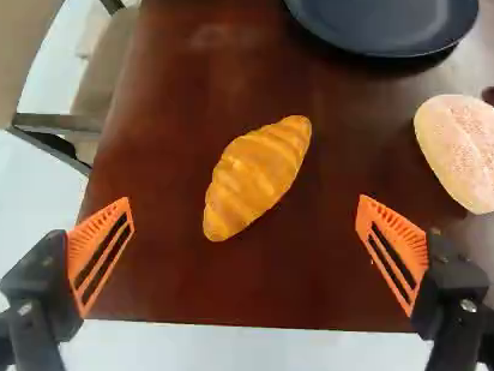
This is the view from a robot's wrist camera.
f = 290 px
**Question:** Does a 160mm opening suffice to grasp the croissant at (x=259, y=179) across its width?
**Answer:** Yes

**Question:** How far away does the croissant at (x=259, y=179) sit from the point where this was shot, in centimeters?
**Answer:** Somewhere near 23.9cm.

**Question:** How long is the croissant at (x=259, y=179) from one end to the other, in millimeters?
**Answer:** close to 134mm

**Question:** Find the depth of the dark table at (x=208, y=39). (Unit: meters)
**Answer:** About 0.371m.

